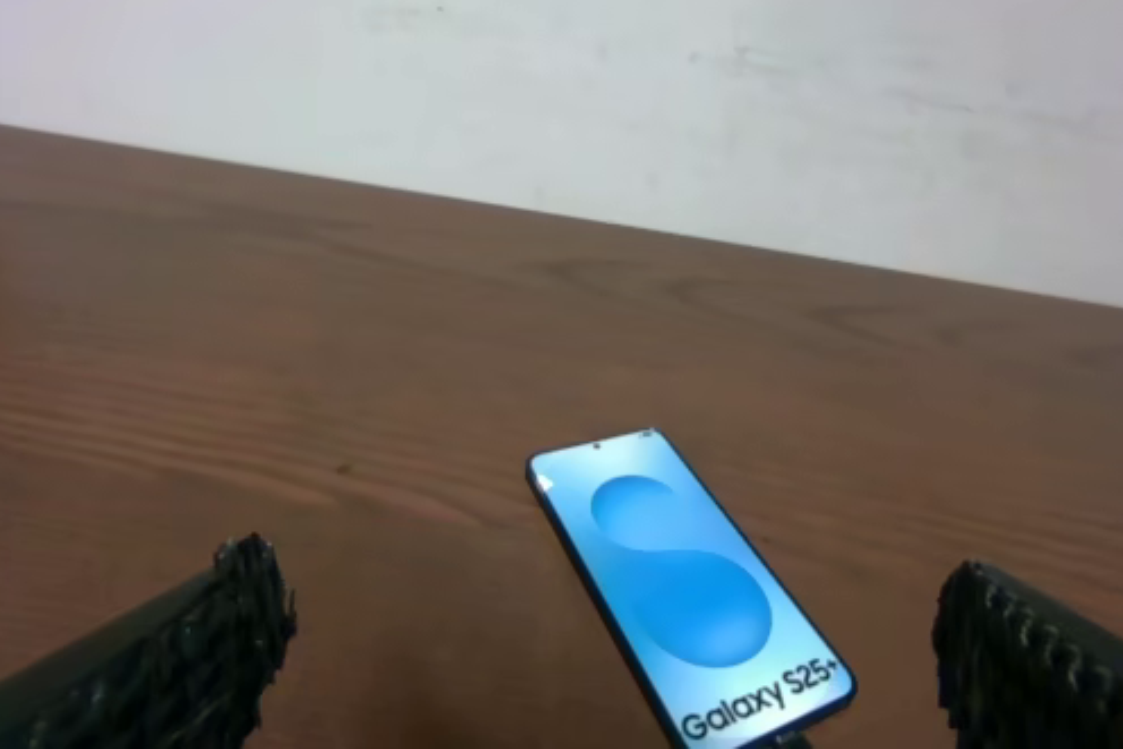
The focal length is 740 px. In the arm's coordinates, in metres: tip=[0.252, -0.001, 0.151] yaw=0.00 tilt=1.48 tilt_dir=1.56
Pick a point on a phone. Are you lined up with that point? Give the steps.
Phone: pixel (739, 670)
Going straight down, the gripper lands: below the image
Error right in the image ≈ 0.072 m
Error up in the image ≈ 0.101 m
Image right, in the arm's axes = (cos(yaw), sin(yaw)) = (cos(0.00), sin(0.00)) = (1.000, 0.000)
Image up, in the arm's axes = (-sin(yaw), cos(yaw)) = (0.000, 1.000)
Move = error right × image right + error up × image up = 0.072 × (1.000, 0.000) + 0.101 × (0.000, 1.000) = (0.072, 0.101) m
Target = tip + move = (0.252, -0.001) + (0.072, 0.101) = (0.324, 0.100) m
Distance to move = √(0.072² + 0.101²) = 0.124 m
Lined up (within 0.02 m)? 0.124 ≥ 0.02, so no
